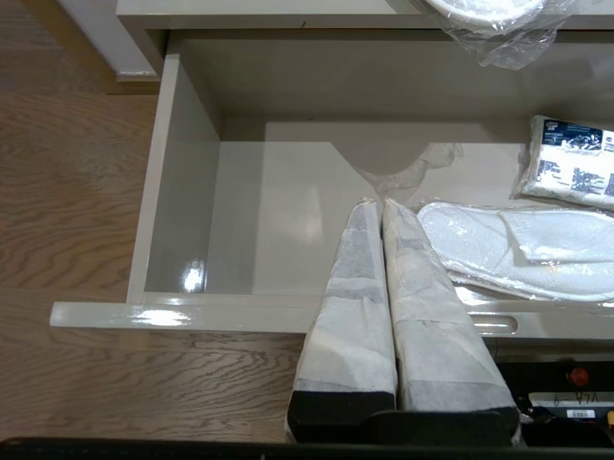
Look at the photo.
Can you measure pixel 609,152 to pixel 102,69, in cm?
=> Estimated: 108.9cm.
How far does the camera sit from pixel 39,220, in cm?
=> It's 103.5cm away.
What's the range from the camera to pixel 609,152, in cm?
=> Estimated at 47.9cm.
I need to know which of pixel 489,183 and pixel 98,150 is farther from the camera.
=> The farther one is pixel 98,150.
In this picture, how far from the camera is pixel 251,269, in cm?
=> 52.4cm or so.
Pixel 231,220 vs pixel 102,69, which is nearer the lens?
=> Pixel 231,220.
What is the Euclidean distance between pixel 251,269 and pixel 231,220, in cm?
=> About 7.2cm apart.
